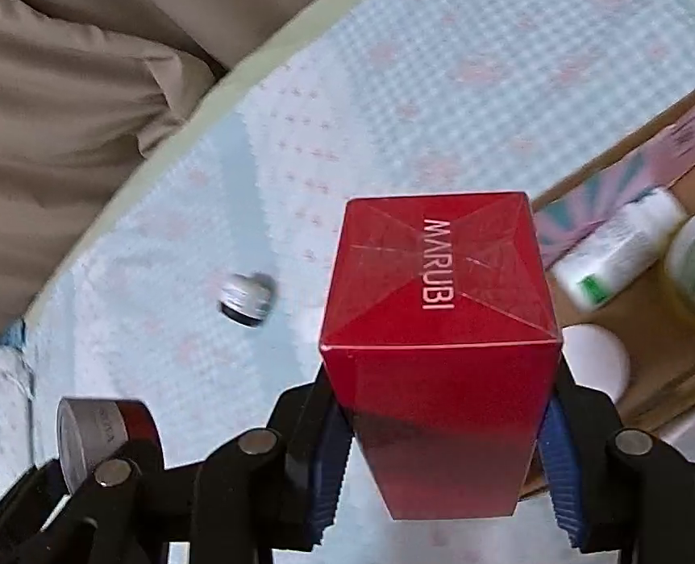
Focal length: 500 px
Query: Is it the case that pixel 297,460 is closer to the camera than pixel 658,63? Write 1 for yes and 0 for no.
Result: 1
Query: Depth reading at pixel 508,186?
Result: 43.1 centimetres.
Query: distance from camera to pixel 517,288?
Result: 8.4 centimetres.
Query: Who is nearer to the camera, pixel 214,34 or pixel 605,287?
Result: Pixel 605,287.
Query: Are the camera and pixel 256,127 less than 54 centimetres apart? Write 1 for yes and 0 for no.
Result: 0
